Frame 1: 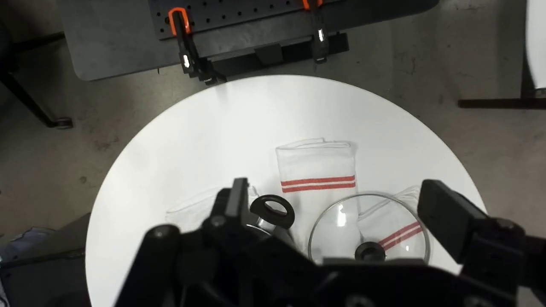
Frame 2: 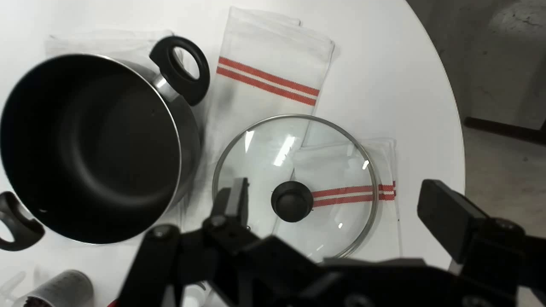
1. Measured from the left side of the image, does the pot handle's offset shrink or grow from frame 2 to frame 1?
grow
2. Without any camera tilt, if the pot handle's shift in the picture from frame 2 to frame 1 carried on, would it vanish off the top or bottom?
bottom
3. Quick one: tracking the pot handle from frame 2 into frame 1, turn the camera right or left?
right
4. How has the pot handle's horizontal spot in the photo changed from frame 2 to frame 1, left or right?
right
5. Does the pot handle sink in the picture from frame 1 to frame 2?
no
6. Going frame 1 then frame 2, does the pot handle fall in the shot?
no
